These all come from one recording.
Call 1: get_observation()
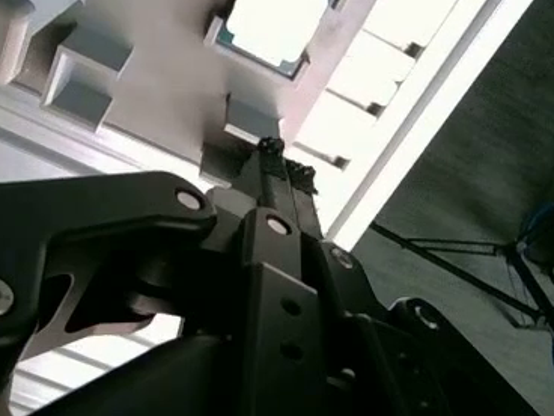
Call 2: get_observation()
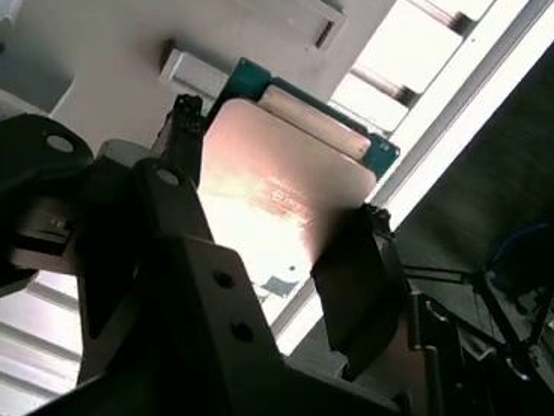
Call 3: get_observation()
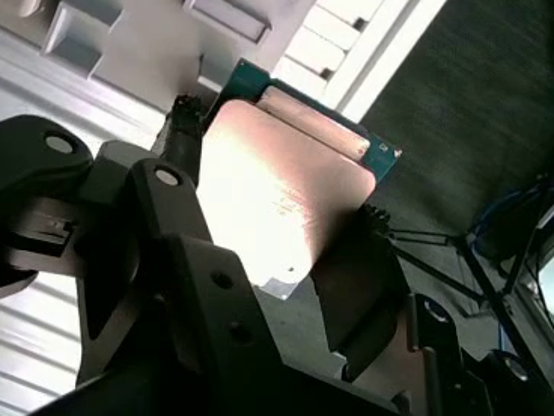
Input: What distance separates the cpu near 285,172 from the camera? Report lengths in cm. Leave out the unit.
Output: 14.1
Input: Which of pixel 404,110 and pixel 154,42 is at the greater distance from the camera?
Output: pixel 404,110
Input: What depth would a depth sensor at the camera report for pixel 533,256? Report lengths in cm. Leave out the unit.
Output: 140.8
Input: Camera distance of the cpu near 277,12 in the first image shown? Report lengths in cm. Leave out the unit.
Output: 31.2
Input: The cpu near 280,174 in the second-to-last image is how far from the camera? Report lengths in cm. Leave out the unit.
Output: 14.2
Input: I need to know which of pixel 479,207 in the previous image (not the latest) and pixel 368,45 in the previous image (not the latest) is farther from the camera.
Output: pixel 479,207 in the previous image (not the latest)
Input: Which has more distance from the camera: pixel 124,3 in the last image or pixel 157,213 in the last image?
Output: pixel 124,3 in the last image
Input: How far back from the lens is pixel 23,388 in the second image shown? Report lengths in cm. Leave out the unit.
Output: 37.9
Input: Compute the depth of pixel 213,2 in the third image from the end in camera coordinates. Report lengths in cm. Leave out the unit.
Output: 32.3
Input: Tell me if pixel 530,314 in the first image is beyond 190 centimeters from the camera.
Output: No.
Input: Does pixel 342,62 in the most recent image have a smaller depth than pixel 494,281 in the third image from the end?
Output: Yes.
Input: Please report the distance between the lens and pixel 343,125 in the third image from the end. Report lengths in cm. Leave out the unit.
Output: 37.0
